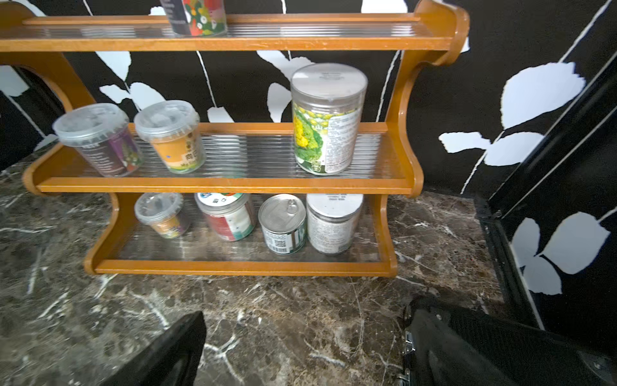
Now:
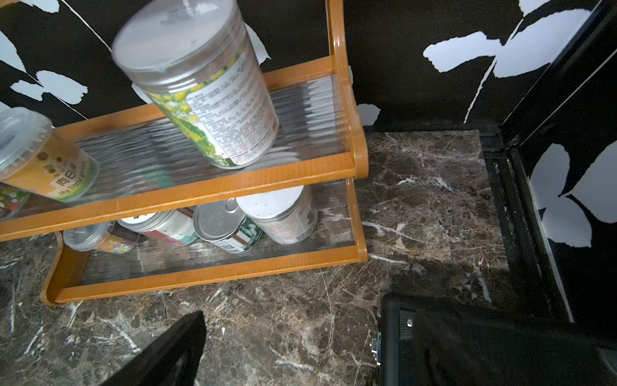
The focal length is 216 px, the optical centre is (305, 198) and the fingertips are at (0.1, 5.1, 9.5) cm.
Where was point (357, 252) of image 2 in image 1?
[389, 267]
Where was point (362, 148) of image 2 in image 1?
[421, 175]
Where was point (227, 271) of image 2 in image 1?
[273, 267]
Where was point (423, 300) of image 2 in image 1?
[447, 304]
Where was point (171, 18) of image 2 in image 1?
[326, 76]
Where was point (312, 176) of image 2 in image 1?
[382, 188]
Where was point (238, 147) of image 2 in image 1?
[335, 159]
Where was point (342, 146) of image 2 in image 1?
[400, 175]
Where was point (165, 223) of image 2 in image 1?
[234, 212]
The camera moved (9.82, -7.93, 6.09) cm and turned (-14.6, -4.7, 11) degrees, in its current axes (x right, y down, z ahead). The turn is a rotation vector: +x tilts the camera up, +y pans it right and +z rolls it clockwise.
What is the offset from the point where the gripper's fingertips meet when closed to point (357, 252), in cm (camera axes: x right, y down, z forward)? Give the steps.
Match in image 1: (389, 267)
Lens distortion: small
With the camera's turn undone = (389, 267) rotated by (14.6, 4.7, -11) degrees = (413, 193)
Disparity in y = 193 − 252 = -59 px
Pixels from centre = 193 − 198 = -5 px
Depth = (focal length × move down − pixels from centre × move ahead) / disparity = (216 × (-7.93) − (-5) × 6.09) / (-59) = (-1712.88 − (-30.45)) / (-59) = -1682.43 / (-59) = 28.5 cm
Right of the camera ≈ 6.8 cm
Down from the camera ≈ 6.7 cm
Offset = (right, down, depth) − fingertips = (6.8, 6.7, 28.5) − (0.1, 5.1, 9.5) = (6.7, 1.6, 19.0) cm
Would the fingertips close on that exact spot? no
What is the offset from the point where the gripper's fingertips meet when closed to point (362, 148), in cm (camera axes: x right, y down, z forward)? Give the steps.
Match in image 1: (421, 175)
Lens distortion: small
With the camera's turn undone = (421, 175) rotated by (14.6, 4.7, -11) degrees = (442, 87)
Disparity in x = 442 − 362 = 80 px
Pixels from centre = 442 − 305 = 137 px
Depth = (focal length × move right − pixels from centre × move ahead) / disparity = (216 × 9.82 − 137 × 6.09) / 80 = (2121.12 − 834.33) / 80 = 1286.79 / 80 = 16.1 cm
Right of the camera ≈ 4.2 cm
Down from the camera ≈ -3.5 cm
Offset = (right, down, depth) − fingertips = (4.2, -3.5, 16.1) − (0.1, 5.1, 9.5) = (4.1, -8.6, 6.6) cm
Would the fingertips close on that exact spot? no
